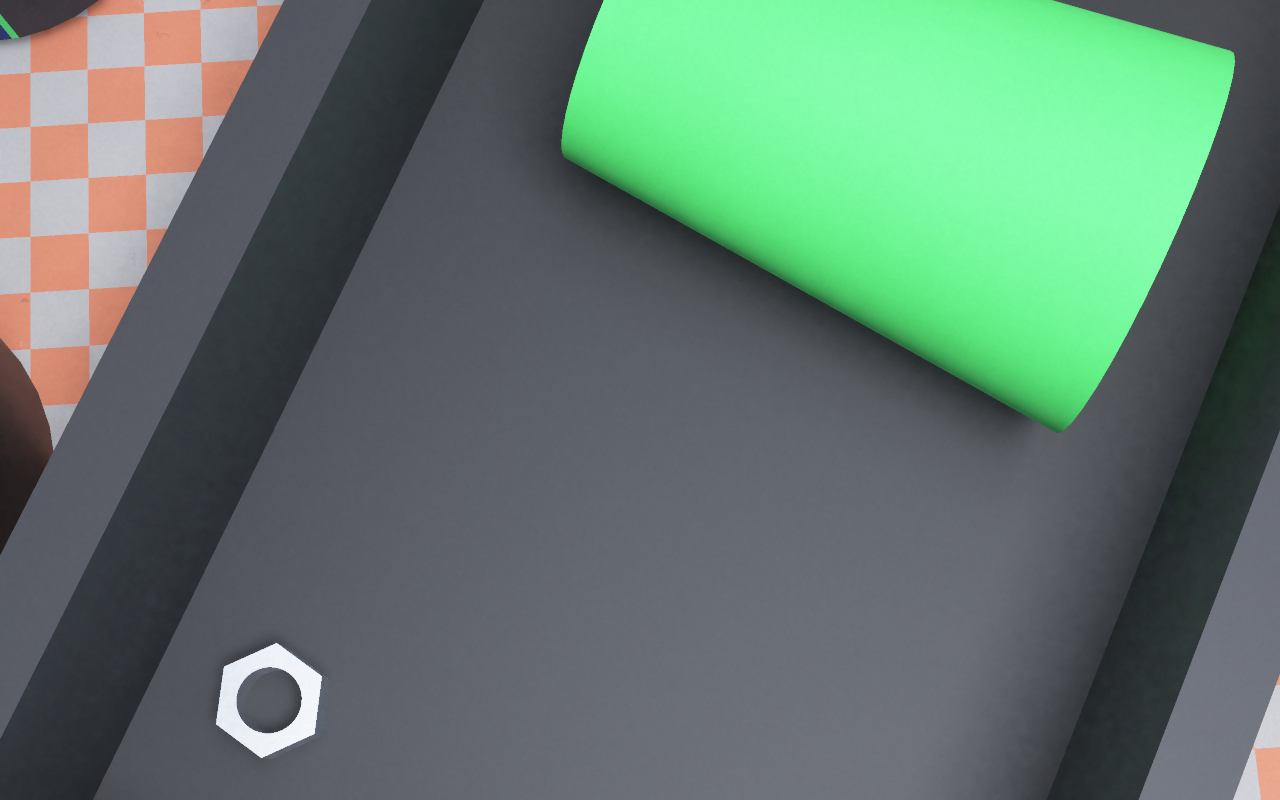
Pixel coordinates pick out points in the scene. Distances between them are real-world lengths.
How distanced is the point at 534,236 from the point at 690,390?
0.05 meters

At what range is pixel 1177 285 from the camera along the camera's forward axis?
0.40 meters

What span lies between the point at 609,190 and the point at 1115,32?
11.2 centimetres

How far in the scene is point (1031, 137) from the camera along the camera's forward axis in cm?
33.3

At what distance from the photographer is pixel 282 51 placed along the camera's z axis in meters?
0.34

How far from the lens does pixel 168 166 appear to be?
1.353 feet

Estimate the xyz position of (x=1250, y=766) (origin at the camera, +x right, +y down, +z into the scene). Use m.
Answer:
(0.122, 0.073, 0.387)

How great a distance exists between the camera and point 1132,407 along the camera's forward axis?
0.40 m

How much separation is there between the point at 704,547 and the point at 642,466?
0.068 feet

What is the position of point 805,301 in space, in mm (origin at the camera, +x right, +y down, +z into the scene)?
(34, -20, 403)

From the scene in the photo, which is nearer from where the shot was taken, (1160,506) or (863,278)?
(863,278)

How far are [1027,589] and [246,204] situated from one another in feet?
0.57

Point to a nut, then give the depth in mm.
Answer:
[240, 688], 378 mm

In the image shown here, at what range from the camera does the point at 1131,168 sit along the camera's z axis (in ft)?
1.08

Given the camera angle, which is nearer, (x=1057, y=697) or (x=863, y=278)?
(x=863, y=278)

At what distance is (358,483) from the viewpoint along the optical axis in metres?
0.40

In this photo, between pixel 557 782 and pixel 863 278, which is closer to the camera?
pixel 863 278

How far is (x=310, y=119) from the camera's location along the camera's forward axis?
0.34 meters
